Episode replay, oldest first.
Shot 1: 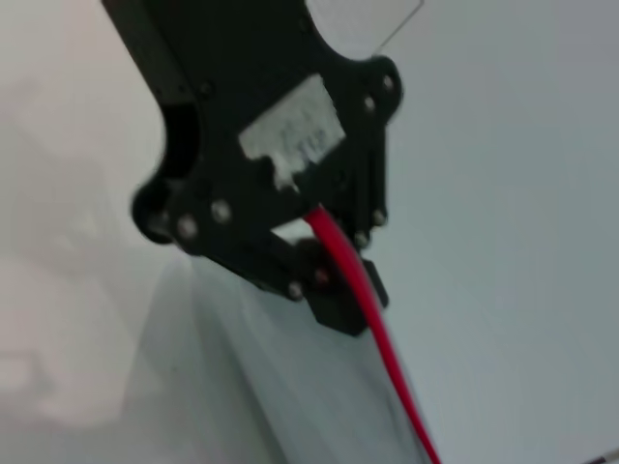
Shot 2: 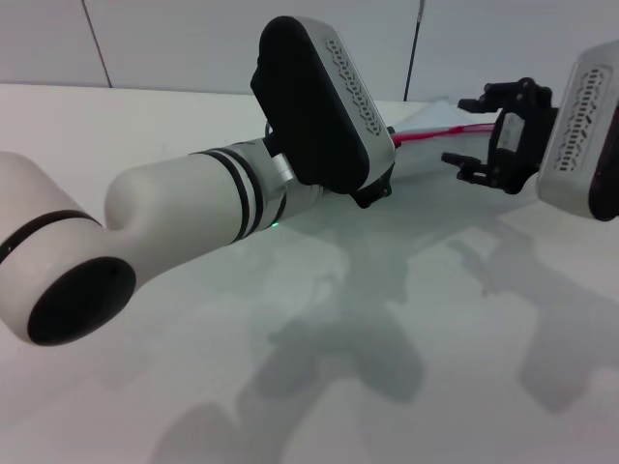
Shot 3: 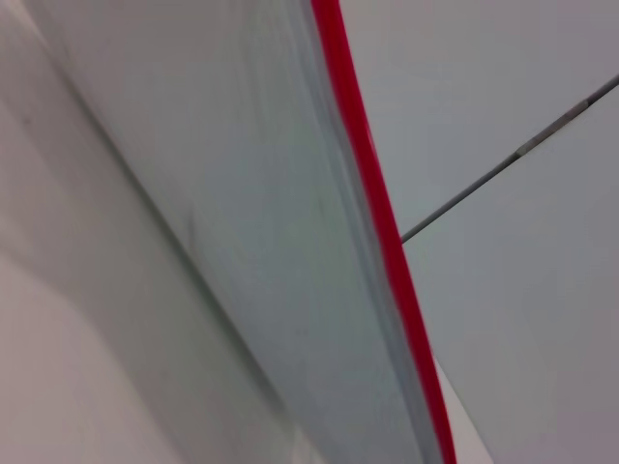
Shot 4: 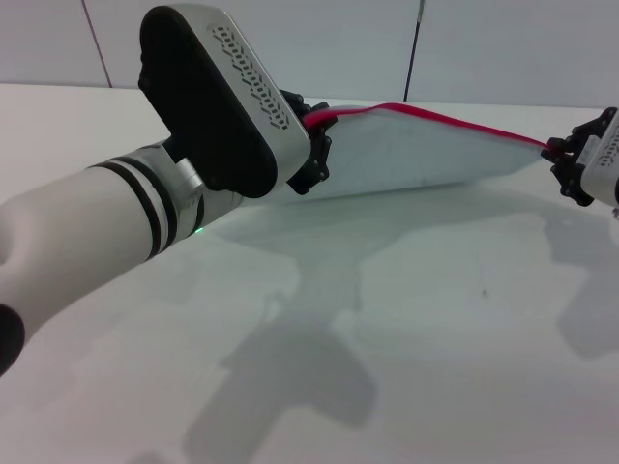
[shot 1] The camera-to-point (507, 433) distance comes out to 385 mm.
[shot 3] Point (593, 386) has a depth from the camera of 355 mm.
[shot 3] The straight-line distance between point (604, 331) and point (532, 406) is 71 mm.
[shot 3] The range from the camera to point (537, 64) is 328 mm.
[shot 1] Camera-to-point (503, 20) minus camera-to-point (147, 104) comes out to 74 mm.
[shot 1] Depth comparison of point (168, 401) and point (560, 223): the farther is point (560, 223).
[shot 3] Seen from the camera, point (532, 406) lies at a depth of 378 mm.
